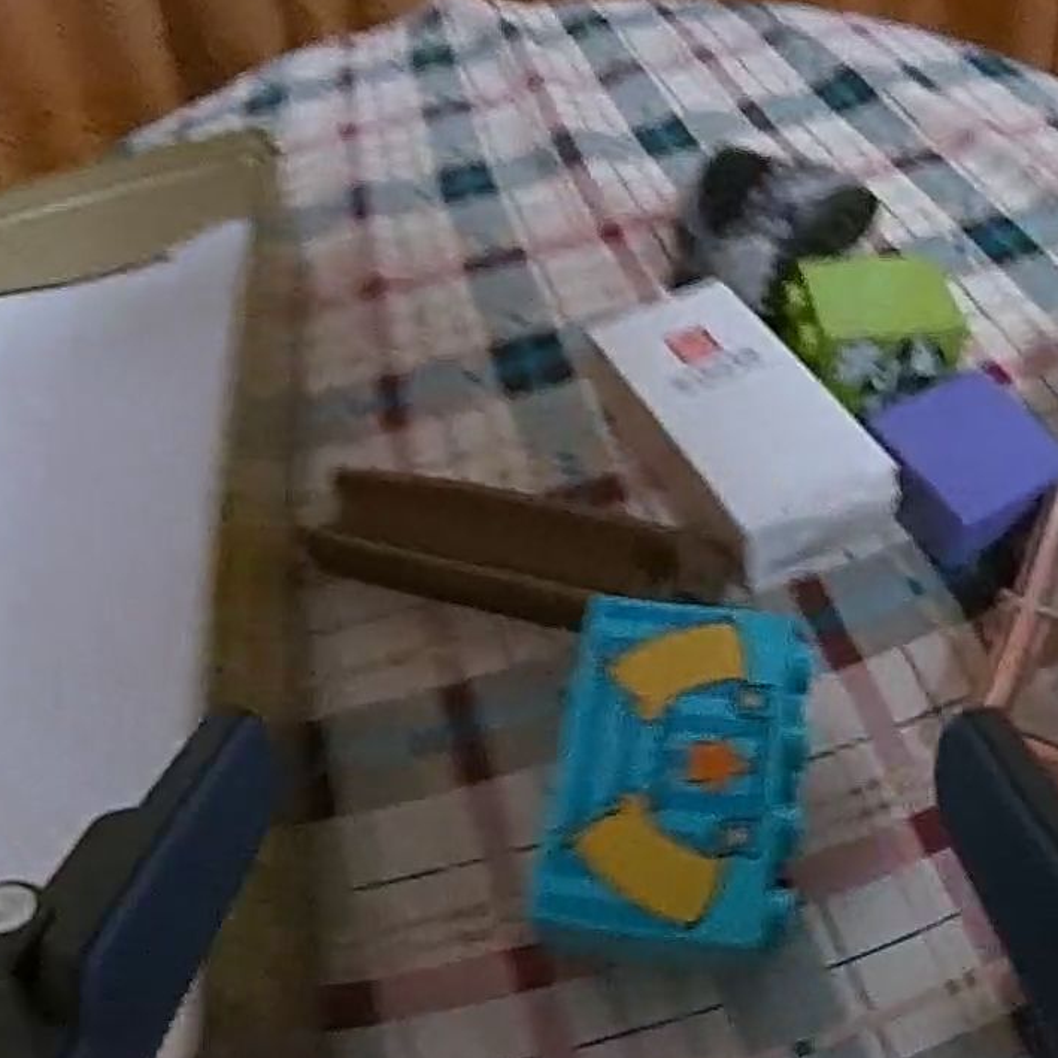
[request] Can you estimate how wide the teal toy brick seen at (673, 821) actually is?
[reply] about 42 mm
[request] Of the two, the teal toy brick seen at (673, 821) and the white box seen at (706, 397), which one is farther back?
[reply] the white box
